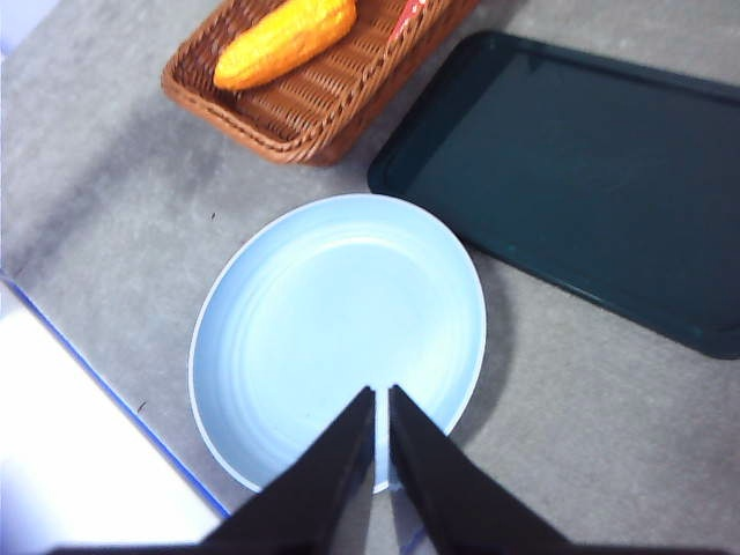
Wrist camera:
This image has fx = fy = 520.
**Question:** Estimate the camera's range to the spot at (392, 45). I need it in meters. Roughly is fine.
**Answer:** 0.36

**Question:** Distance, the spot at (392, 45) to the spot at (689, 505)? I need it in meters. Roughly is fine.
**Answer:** 0.32

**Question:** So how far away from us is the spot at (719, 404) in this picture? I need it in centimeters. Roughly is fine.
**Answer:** 26

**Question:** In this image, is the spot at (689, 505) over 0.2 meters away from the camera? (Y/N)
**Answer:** Y.

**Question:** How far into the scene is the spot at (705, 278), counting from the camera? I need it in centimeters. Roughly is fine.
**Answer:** 28

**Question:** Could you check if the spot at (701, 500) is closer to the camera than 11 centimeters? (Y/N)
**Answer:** N.

